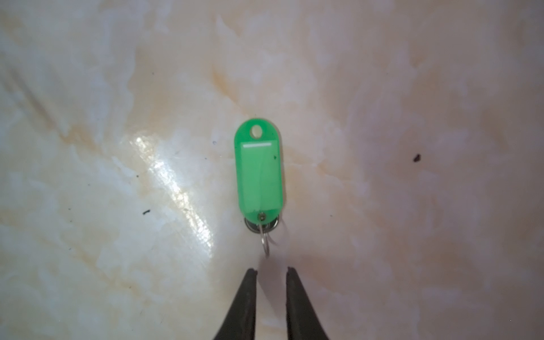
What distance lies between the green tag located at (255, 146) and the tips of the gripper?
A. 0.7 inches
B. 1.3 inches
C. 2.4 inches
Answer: C.
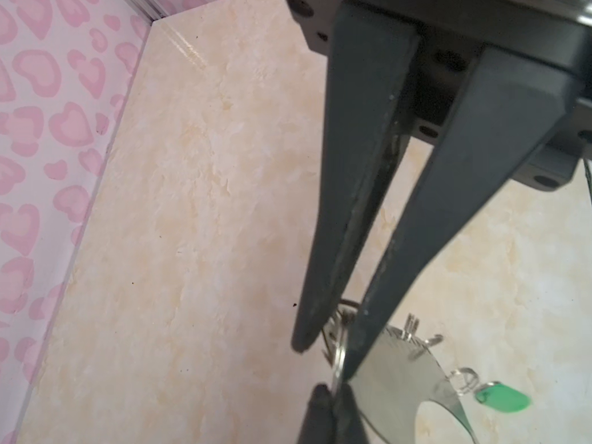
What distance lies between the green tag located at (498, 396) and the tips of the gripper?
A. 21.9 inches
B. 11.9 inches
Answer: B.
